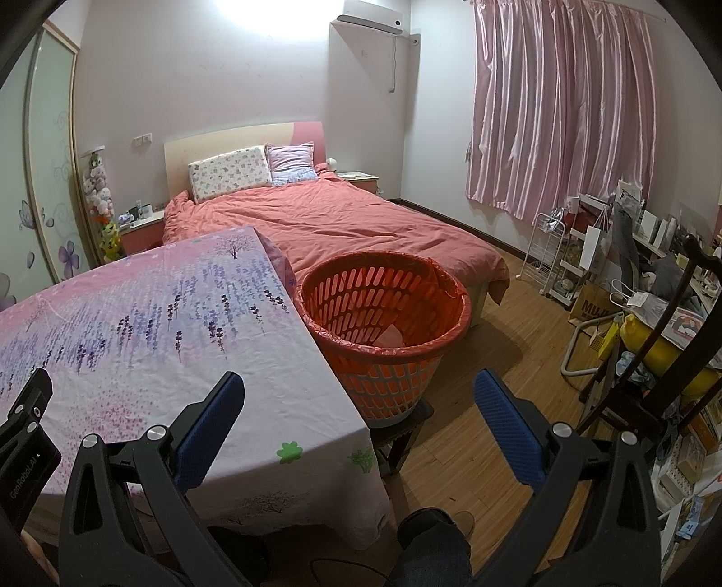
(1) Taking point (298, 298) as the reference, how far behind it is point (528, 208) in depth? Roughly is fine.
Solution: 5 feet
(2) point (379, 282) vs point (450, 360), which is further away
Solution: point (450, 360)
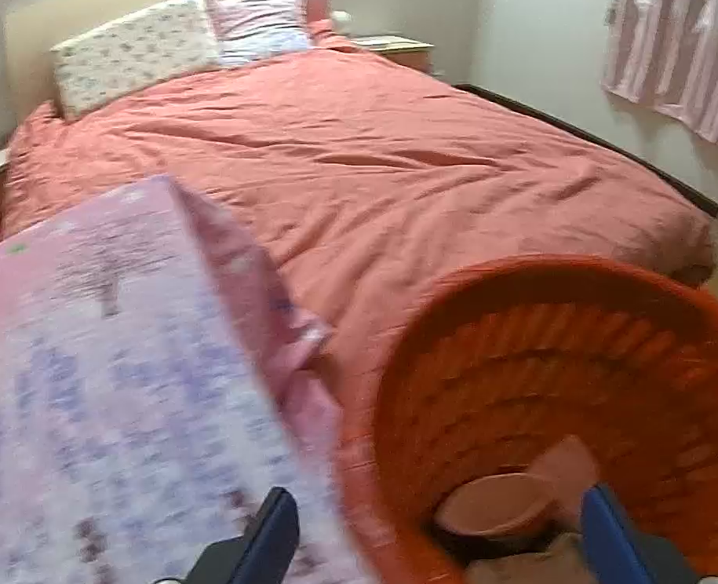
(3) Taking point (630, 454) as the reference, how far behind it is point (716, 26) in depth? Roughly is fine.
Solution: 4 feet
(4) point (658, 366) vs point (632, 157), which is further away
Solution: point (632, 157)
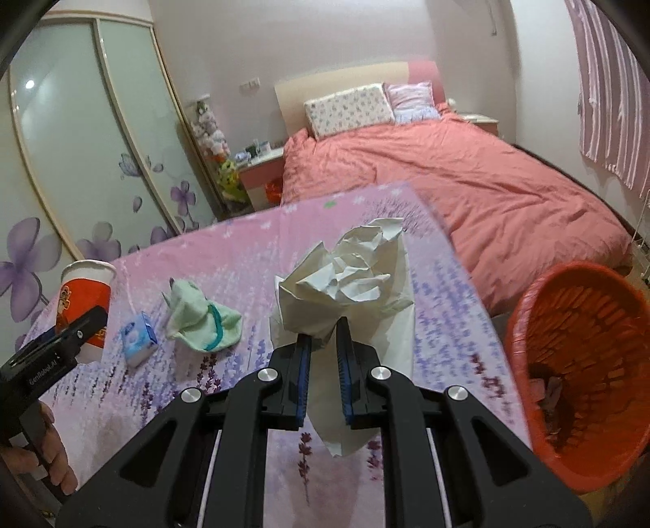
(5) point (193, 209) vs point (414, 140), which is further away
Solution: point (193, 209)
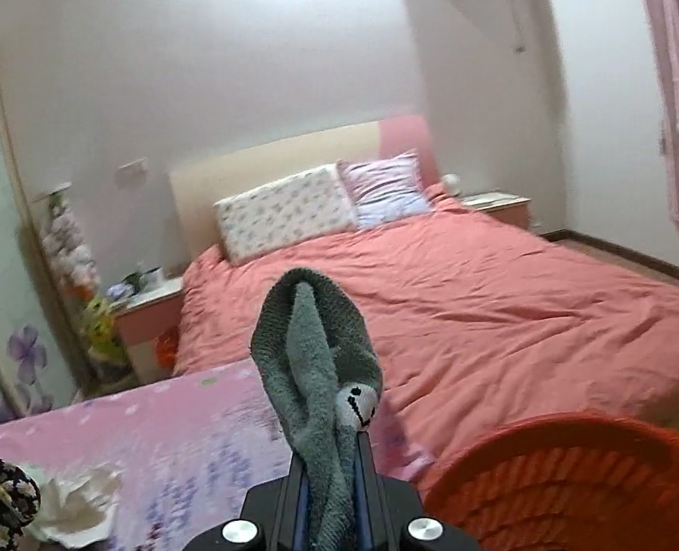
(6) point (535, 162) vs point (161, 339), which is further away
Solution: point (535, 162)
